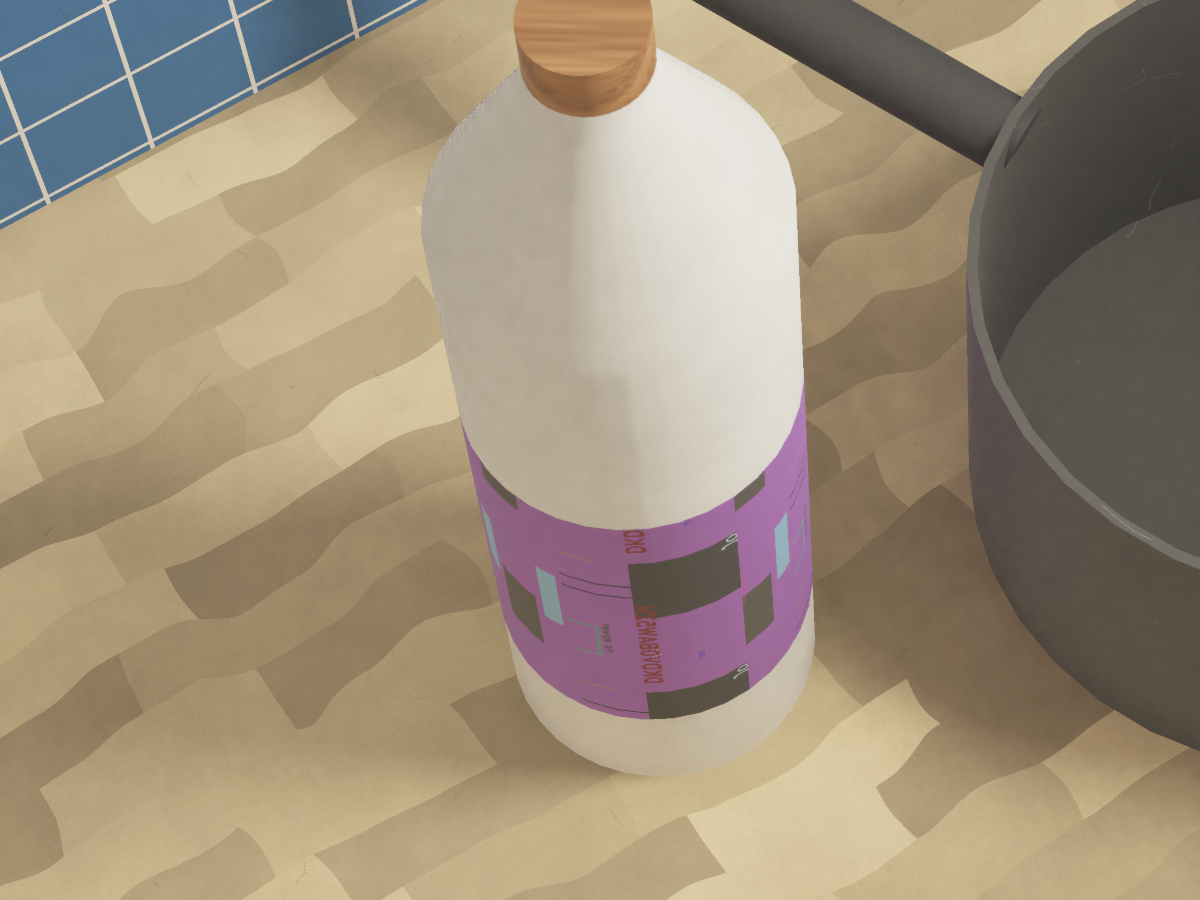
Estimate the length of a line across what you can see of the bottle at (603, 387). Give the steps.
True size ≈ 8.6 cm
Edges: (455, 394), (803, 378)
Size in the image = sqrt((803 - 455)^2 + (394 - 378)^2) = 348 px
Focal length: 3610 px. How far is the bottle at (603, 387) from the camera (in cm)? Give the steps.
Distance = focal length * true size / size in the image = 3610 * 8.6 / 348 = 89.2 cm
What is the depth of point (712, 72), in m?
1.138
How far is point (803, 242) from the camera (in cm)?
110.7
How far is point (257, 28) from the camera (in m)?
1.121
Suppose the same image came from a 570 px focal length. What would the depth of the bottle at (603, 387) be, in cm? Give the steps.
Distance = focal length * true size / size in the image = 570 * 8.6 / 348 = 14.1 cm
